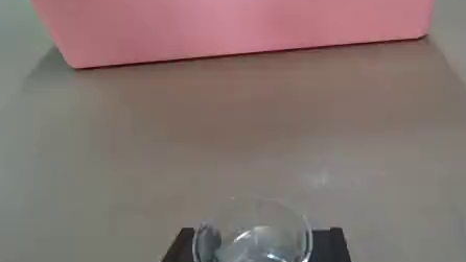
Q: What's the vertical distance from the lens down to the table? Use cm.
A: 16.1 cm
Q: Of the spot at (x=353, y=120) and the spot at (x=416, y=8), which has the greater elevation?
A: the spot at (x=416, y=8)
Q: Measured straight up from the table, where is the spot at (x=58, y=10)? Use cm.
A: 5.5 cm
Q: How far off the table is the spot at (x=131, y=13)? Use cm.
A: 4.8 cm
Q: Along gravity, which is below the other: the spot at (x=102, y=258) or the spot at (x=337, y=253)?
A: the spot at (x=102, y=258)
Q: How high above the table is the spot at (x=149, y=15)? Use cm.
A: 4.4 cm
